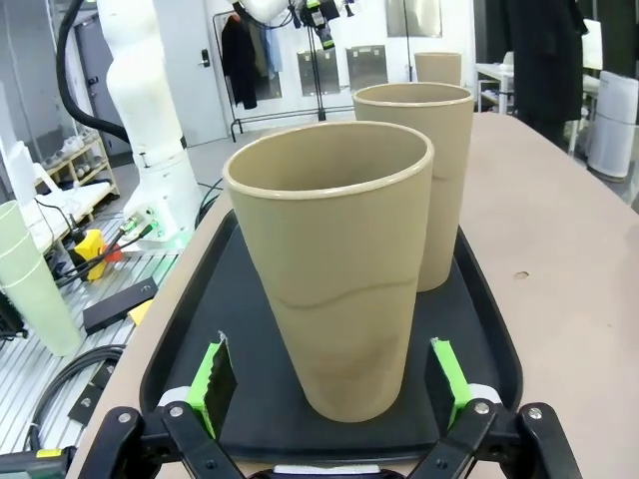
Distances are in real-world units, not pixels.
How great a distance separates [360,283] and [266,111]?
12.870 feet

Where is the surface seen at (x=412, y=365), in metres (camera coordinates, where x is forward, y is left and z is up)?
(0.235, -0.060, -0.080)

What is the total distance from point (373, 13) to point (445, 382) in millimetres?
3965

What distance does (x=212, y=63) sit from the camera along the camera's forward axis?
11.102ft

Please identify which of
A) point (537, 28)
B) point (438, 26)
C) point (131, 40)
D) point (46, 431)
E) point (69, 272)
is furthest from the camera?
point (438, 26)

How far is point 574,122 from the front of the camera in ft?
7.02

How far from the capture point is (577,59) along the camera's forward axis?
142.4 centimetres

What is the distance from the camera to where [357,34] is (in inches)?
129.63

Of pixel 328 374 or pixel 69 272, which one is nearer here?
pixel 328 374

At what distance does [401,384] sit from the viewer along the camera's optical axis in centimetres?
22.2

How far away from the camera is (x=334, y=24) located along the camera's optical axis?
3236mm

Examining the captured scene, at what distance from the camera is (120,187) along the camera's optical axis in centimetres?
322.7

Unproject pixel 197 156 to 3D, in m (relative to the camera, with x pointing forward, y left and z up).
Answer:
(3.506, 1.322, 0.955)

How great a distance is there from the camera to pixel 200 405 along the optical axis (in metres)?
0.10

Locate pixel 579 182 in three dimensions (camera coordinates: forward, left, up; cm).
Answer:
(43.6, -37.5, 9.8)

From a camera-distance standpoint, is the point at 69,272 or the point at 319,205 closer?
the point at 319,205

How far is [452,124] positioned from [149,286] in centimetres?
53.8

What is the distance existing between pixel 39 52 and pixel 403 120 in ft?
11.88

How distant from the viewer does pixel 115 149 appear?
4169 mm

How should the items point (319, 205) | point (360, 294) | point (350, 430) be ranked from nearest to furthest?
point (319, 205) < point (360, 294) < point (350, 430)

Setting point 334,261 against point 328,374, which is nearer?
point 334,261

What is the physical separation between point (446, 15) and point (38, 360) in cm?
420.2

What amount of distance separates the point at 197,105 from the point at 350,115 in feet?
5.61
